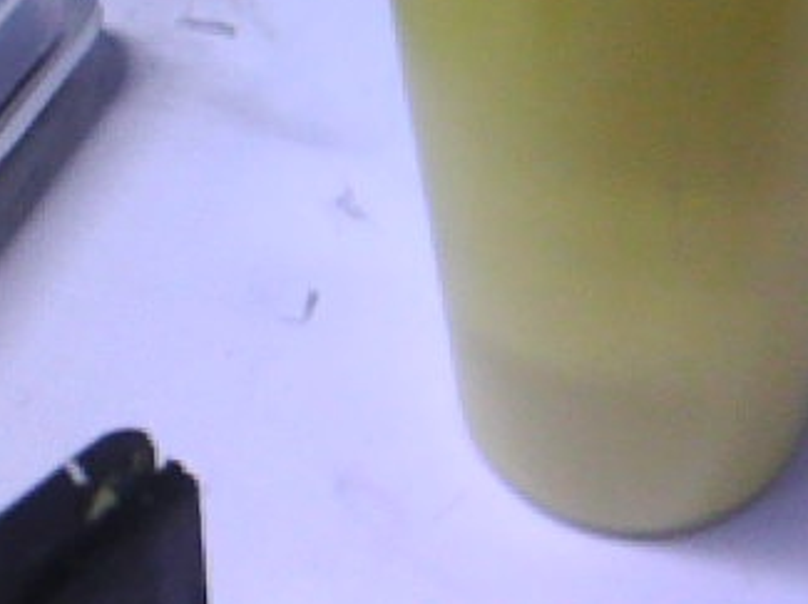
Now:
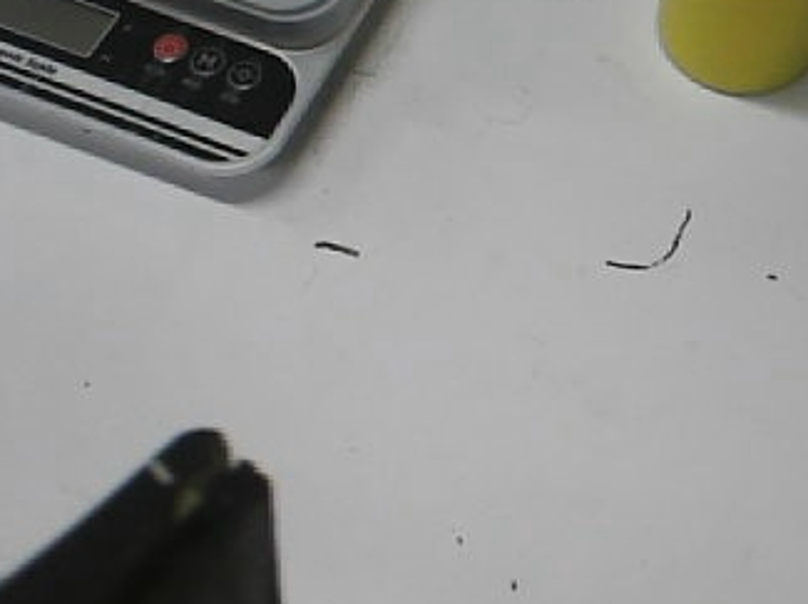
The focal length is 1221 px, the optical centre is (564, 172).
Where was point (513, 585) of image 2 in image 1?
out of view
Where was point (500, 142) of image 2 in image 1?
out of view
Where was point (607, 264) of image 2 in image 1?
out of view
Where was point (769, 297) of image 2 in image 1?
out of view
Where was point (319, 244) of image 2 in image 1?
out of view
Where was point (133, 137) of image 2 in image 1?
out of view
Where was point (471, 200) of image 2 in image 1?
out of view
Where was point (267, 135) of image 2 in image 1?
out of view
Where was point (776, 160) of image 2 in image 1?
out of view
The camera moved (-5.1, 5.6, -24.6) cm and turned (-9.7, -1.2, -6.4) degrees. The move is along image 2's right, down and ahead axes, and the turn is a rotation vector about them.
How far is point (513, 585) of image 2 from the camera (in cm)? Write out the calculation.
In image 1: out of view, so can't triangulate
Estimated depth ≈ 35.7 cm
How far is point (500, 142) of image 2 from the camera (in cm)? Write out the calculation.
In image 1: out of view, so can't triangulate
Estimated depth ≈ 43.9 cm
